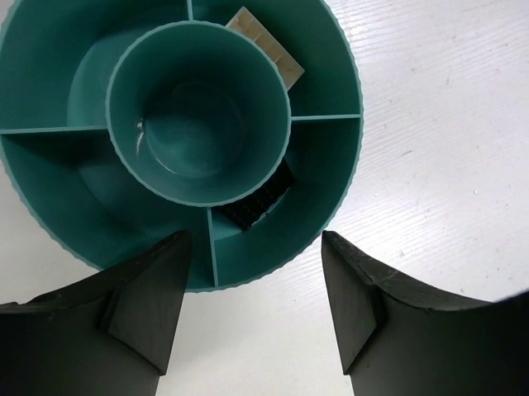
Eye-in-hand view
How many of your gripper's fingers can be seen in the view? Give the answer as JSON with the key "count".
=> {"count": 2}
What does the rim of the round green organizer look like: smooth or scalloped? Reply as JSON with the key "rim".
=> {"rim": "scalloped"}
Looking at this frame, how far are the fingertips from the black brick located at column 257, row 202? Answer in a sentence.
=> The distance from the fingertips to the black brick located at column 257, row 202 is 2.3 inches.
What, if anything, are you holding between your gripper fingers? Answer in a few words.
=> Nothing, the gripper is empty.
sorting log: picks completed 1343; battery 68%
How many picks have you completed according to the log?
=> I have completed 1343 picks.
